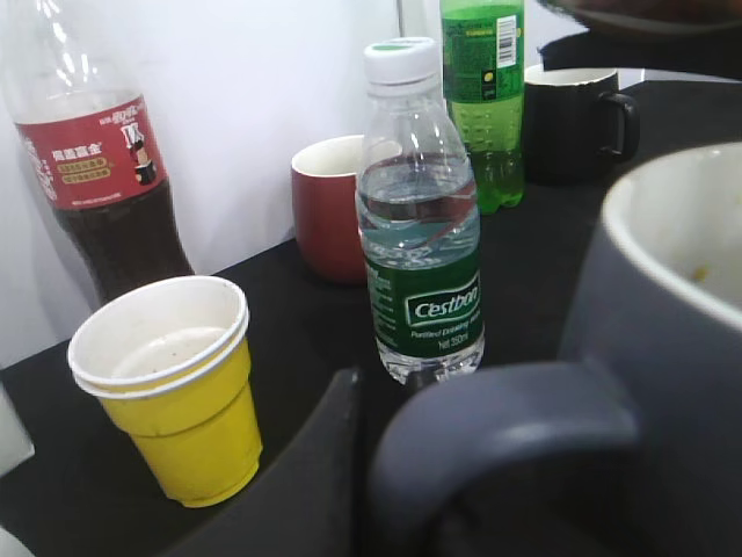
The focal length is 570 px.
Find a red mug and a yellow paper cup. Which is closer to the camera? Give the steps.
Red mug: at (326, 202), depth ≈ 36.2 cm
Yellow paper cup: at (167, 389), depth ≈ 20.8 cm
Compare the depths: 20.8 < 36.2
Closer to the camera: yellow paper cup
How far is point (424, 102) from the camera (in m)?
0.237
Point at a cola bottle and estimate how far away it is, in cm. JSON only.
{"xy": [97, 163], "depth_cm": 27.4}
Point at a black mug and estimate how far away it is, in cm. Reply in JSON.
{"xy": [574, 115], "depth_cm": 46.3}
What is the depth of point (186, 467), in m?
0.236
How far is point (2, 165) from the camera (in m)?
0.331
